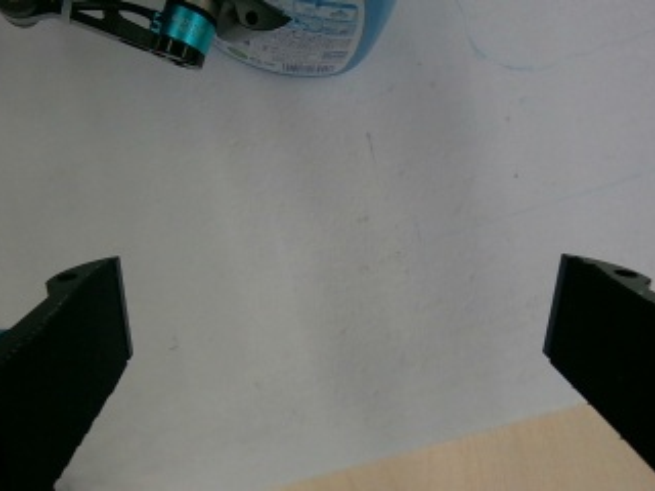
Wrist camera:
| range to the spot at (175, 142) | 23 centimetres |
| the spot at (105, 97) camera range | 22 centimetres |
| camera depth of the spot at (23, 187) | 23 centimetres |
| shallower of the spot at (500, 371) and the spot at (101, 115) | the spot at (101, 115) |
